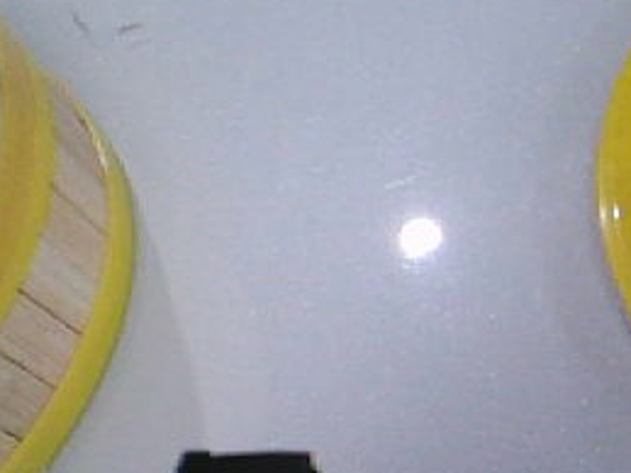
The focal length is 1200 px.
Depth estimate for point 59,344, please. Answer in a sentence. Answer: That's 383 mm.
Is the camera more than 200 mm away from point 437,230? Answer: Yes.
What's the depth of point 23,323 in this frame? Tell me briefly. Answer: Approximately 368 mm.
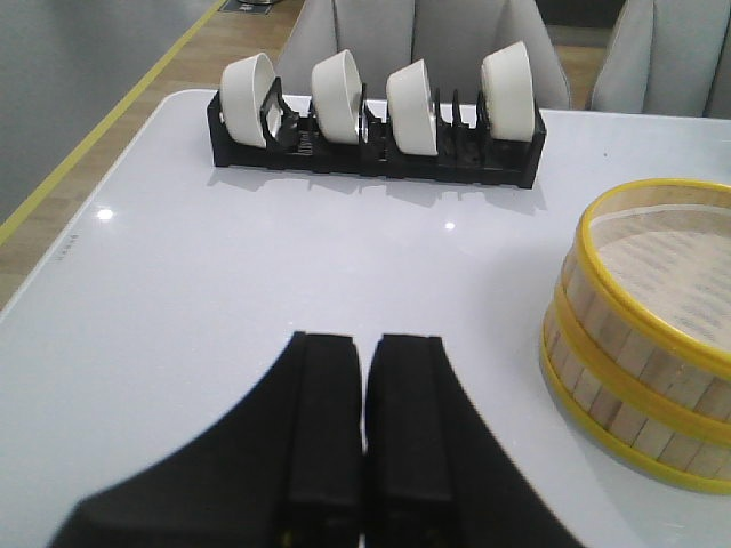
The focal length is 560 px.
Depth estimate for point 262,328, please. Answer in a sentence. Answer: That's 511 mm.
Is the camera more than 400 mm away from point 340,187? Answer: Yes.
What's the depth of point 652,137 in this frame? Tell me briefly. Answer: Approximately 821 mm.
